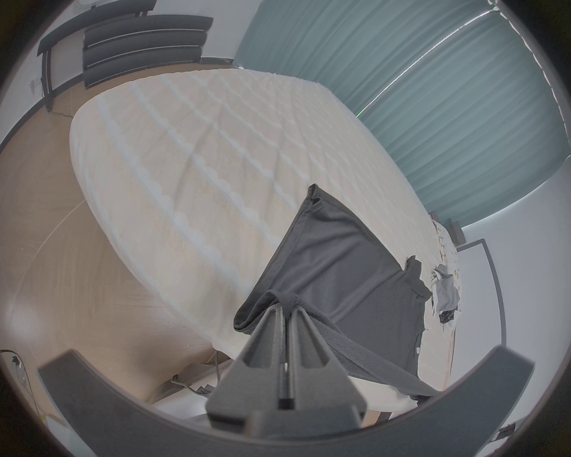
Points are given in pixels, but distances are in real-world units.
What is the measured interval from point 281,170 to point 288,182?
27mm

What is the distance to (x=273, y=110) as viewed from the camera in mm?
362

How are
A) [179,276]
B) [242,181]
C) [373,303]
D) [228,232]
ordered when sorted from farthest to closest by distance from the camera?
[373,303]
[242,181]
[228,232]
[179,276]

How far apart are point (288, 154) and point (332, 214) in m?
0.154

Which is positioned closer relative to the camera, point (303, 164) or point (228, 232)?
point (228, 232)

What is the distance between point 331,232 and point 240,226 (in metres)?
0.162

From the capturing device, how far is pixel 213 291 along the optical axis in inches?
6.16

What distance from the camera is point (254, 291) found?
17.6 centimetres

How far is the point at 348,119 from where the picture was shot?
2.492 ft

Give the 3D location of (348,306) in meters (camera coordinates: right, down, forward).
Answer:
(0.108, 0.131, 0.233)

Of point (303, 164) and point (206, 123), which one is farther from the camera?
point (303, 164)

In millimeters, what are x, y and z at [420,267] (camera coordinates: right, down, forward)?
(525, 149, 467)

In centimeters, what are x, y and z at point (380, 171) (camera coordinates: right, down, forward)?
(45.4, -27.1, 63.4)

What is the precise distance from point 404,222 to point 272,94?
70.6 cm

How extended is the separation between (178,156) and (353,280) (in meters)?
0.352

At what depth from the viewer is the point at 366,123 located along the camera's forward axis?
1.152 metres

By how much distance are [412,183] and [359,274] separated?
161.9 centimetres

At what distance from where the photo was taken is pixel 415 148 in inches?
41.43

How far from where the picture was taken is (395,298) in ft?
1.054

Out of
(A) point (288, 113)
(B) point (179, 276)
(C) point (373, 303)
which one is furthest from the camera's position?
(A) point (288, 113)

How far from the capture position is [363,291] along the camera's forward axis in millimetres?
266

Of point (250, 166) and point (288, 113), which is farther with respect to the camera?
point (288, 113)

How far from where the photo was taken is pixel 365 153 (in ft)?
2.022
